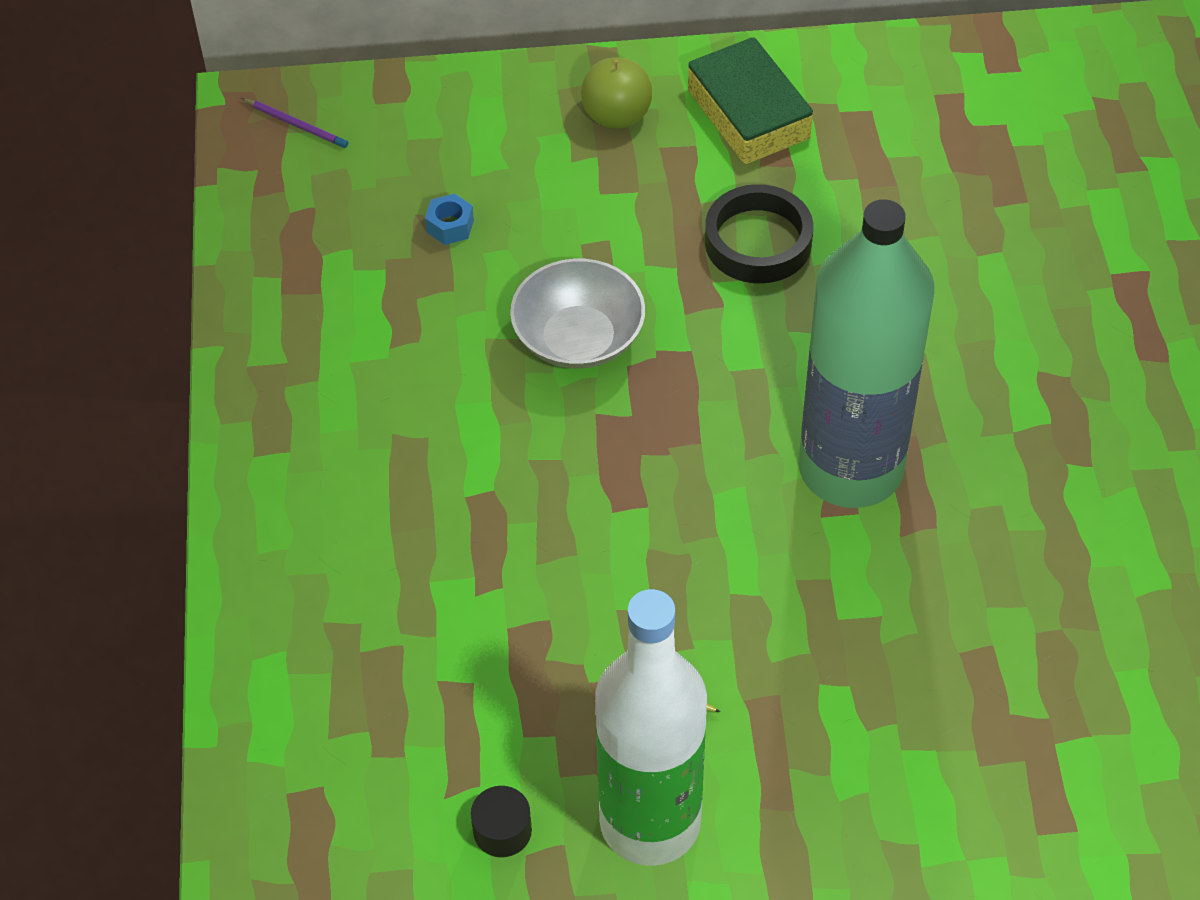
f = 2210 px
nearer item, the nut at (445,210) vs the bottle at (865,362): bottle
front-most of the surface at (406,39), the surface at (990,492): surface at (990,492)
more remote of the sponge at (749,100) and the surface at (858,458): sponge at (749,100)
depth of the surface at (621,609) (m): 1.8
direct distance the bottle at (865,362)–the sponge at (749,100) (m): 0.5
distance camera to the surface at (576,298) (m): 1.9
